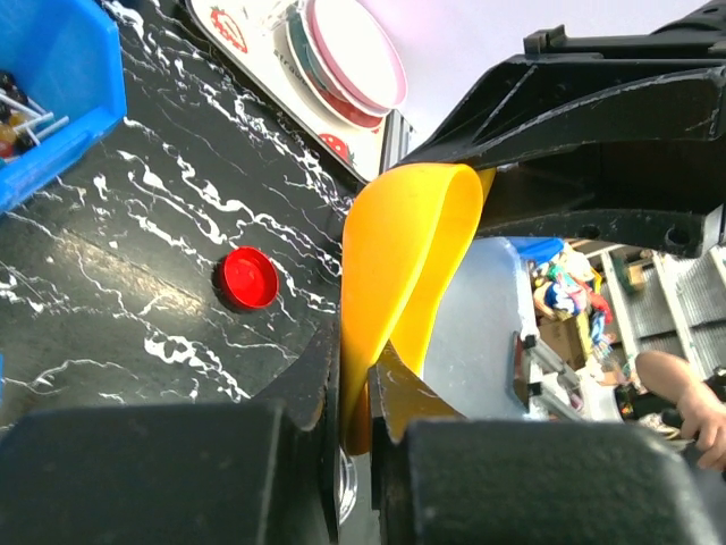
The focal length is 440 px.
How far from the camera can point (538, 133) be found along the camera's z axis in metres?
0.171

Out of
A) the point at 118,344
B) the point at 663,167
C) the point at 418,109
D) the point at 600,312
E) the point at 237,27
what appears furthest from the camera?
the point at 600,312

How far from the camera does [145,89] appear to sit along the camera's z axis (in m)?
0.437

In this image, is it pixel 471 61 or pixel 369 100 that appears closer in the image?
pixel 369 100

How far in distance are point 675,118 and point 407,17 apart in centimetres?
69.4

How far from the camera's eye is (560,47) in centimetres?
19.6

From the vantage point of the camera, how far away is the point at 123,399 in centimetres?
33.0

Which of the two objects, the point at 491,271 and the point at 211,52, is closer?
the point at 211,52

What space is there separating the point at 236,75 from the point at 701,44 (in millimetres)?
511

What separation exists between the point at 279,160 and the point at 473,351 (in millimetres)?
466

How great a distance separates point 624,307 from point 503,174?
402.1cm

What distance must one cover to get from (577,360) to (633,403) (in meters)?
1.755

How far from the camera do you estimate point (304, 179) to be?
1.913 feet

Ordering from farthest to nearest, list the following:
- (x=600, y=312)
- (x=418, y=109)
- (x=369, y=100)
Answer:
(x=600, y=312) → (x=418, y=109) → (x=369, y=100)

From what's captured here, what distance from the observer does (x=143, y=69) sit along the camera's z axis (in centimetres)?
44.4

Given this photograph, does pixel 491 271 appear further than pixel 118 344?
Yes

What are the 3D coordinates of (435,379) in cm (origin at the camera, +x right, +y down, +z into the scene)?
(10.5, 15.3, 65.8)

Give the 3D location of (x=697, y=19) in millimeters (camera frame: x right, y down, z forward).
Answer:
(143, -110, 189)

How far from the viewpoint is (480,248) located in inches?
37.89

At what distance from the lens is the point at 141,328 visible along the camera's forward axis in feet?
1.176

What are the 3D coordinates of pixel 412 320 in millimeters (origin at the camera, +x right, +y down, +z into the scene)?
(21, 19, 196)

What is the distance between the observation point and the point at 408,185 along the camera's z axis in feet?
0.509

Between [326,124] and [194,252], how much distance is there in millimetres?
327
